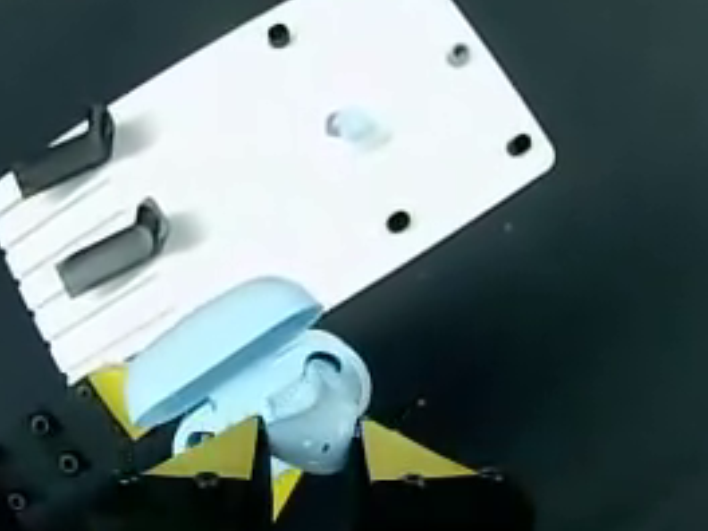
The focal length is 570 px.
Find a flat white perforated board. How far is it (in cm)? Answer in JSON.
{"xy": [250, 167], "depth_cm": 29.8}
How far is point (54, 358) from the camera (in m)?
0.29
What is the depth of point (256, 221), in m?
0.29
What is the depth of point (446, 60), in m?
0.30
